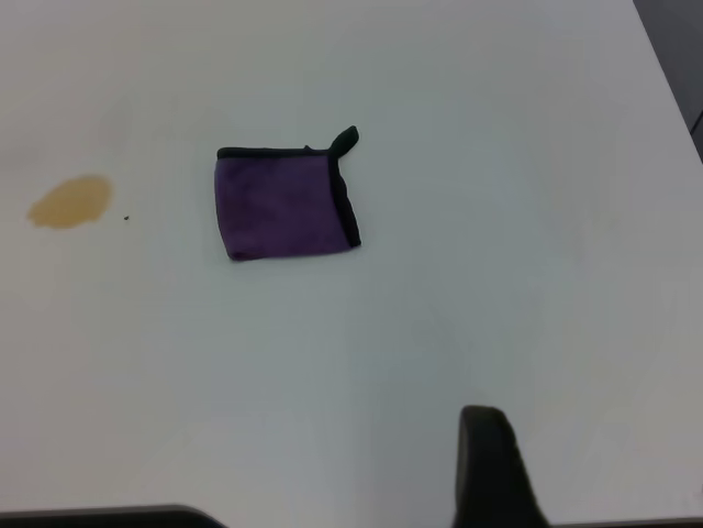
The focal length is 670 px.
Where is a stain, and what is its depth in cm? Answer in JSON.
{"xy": [71, 200], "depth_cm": 59.4}
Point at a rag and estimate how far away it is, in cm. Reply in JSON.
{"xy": [283, 208], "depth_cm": 57.8}
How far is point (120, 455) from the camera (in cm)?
47.4
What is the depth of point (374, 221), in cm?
58.1
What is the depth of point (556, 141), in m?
0.628
